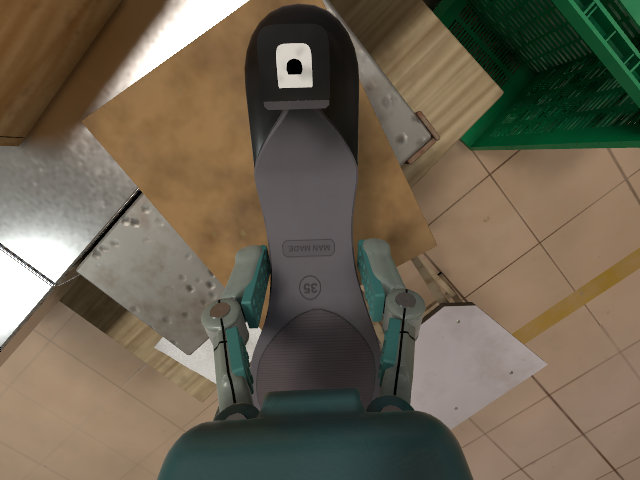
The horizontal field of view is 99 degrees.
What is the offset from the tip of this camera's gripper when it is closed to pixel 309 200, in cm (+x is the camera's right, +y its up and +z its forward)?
(-0.2, 3.0, 0.0)

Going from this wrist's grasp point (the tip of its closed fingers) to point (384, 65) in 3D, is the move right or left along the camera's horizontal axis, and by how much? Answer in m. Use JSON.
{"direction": "right", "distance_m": 0.066}

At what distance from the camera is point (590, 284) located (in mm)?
1048

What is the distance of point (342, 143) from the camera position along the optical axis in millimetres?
110

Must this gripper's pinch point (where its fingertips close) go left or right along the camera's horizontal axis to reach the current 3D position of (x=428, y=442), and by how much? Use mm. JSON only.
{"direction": "right", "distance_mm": 22}

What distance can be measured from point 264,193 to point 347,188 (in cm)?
3.6

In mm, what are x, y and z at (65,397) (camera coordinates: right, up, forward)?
(-1103, -683, 1189)

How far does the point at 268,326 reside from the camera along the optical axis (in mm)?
118

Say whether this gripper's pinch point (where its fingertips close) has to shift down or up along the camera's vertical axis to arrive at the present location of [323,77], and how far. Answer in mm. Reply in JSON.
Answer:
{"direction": "up", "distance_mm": 52}

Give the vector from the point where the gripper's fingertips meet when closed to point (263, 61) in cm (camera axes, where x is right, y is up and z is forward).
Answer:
(-1.1, 5.4, -5.5)

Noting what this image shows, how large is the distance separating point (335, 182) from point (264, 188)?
3.1 centimetres

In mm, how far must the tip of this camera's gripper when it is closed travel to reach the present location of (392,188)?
95

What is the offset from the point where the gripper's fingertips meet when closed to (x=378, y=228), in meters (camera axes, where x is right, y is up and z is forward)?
(0.044, 0.020, 0.073)

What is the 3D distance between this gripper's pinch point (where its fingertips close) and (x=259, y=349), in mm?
43

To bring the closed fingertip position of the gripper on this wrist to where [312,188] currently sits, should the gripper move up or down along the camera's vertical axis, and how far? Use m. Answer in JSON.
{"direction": "up", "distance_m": 0.035}

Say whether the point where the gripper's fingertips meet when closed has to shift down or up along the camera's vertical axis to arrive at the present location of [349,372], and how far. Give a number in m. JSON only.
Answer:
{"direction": "down", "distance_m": 0.047}

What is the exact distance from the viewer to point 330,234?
0.395ft

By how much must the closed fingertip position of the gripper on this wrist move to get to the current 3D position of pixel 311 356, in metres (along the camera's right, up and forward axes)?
(-0.001, -0.039, 0.000)

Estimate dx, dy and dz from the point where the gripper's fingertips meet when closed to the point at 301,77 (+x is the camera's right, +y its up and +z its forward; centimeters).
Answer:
(-0.2, 5.2, -5.3)

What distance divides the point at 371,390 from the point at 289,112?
0.12 m
